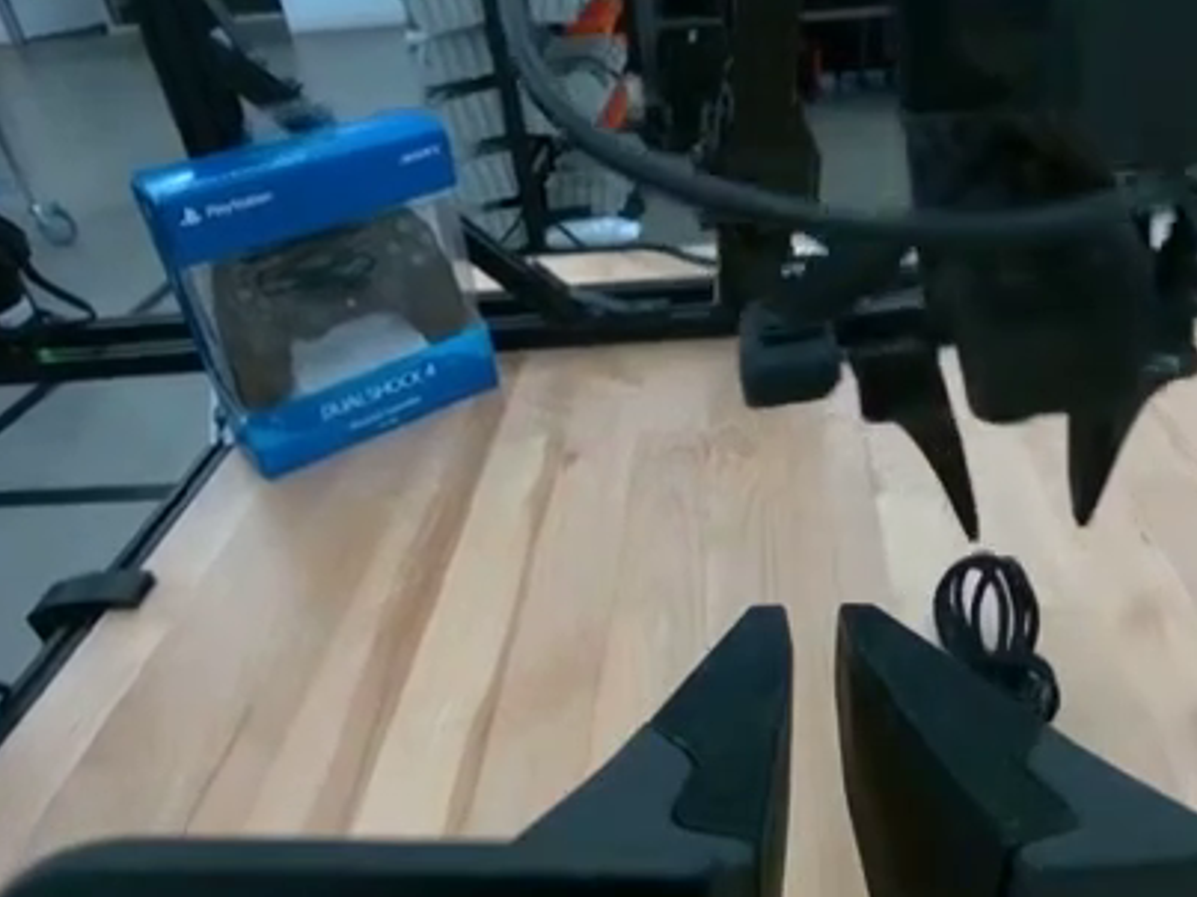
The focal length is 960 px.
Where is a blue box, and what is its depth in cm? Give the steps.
Pixel: (304, 224)
Endpoints: (280, 140), (395, 427)
Size in the image = sqrt((395 - 280)^2 + (427 - 140)^2) = 309 px
Real size: about 18.6 cm
Distance from the camera = focal length * real size / size in the image = 960 * 18.6 / 309 = 57.8 cm
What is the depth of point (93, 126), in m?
4.751
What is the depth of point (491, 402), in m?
0.659
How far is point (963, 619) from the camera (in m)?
0.427
